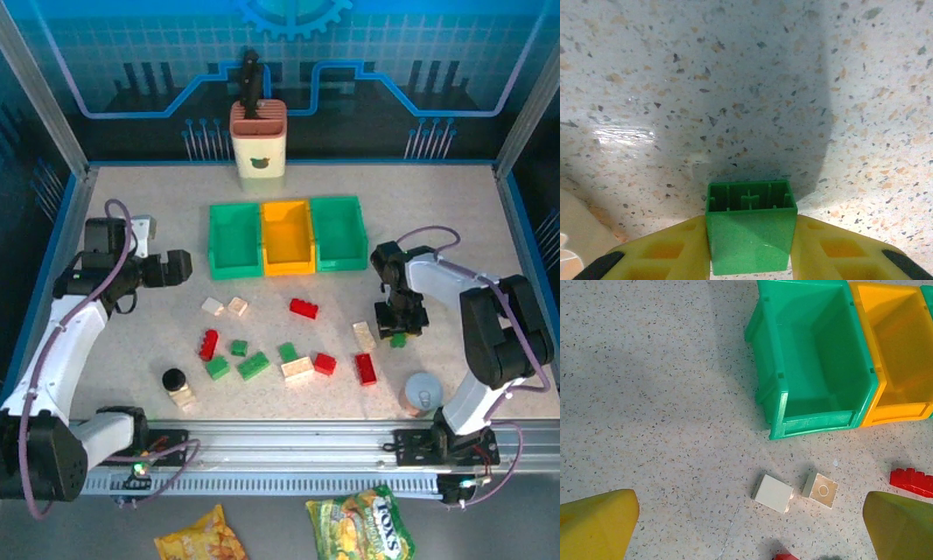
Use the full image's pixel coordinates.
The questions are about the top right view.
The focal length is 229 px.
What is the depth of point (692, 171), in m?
0.08
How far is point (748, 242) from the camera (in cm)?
8.1
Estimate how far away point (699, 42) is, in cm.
6.1
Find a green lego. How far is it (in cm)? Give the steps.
Pixel: (750, 224)
Endpoints: (707, 229), (795, 224)
Size in the image = sqrt((795 - 707)**2 + (229 - 224)**2) = 88 px
Real size ~ 3.1 cm
Distance = focal length * real size / size in the image = 229 * 3.1 / 88 = 8.1 cm
